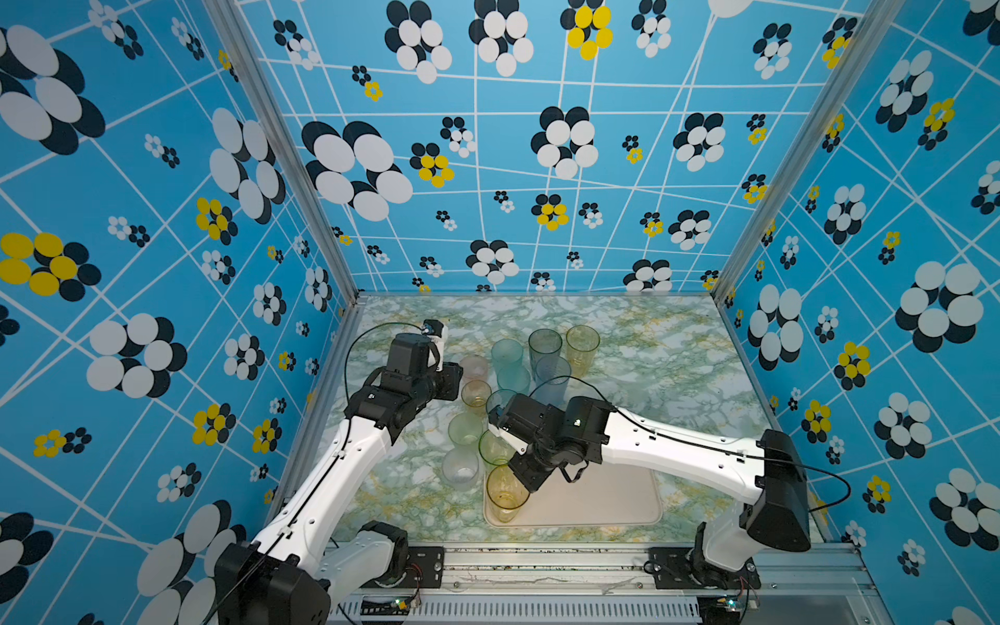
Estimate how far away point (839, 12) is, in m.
0.713
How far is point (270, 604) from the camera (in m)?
0.377
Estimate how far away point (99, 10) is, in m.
0.508
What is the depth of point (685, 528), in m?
0.802
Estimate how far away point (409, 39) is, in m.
0.757
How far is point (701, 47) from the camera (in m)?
0.765
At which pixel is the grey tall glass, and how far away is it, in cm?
(550, 341), 94.7 cm
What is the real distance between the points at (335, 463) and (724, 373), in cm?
97.9
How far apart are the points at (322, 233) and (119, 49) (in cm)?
53.7
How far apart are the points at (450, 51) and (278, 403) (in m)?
0.857
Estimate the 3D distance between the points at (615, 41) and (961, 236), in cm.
66.8
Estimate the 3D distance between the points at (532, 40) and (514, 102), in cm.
11.6
